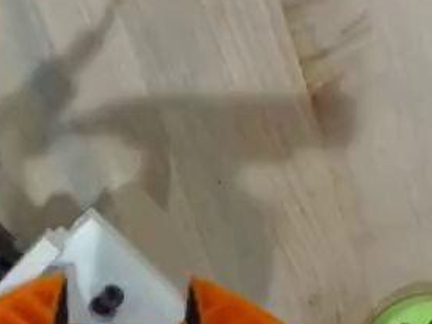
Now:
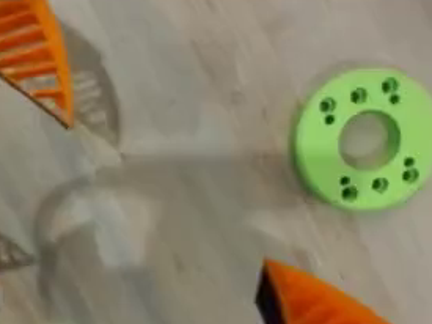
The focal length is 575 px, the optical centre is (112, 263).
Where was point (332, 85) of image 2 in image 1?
[411, 311]
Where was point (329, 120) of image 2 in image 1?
out of view
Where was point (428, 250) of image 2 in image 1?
out of view
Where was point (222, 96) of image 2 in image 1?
[299, 296]
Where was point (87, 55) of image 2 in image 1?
[171, 240]
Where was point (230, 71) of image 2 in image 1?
[311, 274]
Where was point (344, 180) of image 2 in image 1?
out of view
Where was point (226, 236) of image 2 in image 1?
out of view
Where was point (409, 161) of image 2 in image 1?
out of view
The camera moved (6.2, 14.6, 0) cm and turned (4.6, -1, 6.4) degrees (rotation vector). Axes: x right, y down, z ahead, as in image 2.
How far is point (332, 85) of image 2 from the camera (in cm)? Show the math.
Same point in image 1: (411, 311)
Lens distortion: small
Corrected for the turn = (411, 311) rotated by (-4.6, 1, -6.4) degrees = (432, 324)
Disparity in y = 324 − 85 = 239 px
Pixels from centre = 324 − 263 = 61 px
Depth = (focal length × move down − pixels from centre × move ahead) / disparity = (575 × 14.6 − 61 × 0) / 239 = (8395 − 0) / 239 = 8395 / 239 = 35.1 cm
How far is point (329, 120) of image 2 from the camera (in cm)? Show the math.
Same point in image 1: out of view, so can't triangulate
Estimated depth ≈ 36.1 cm
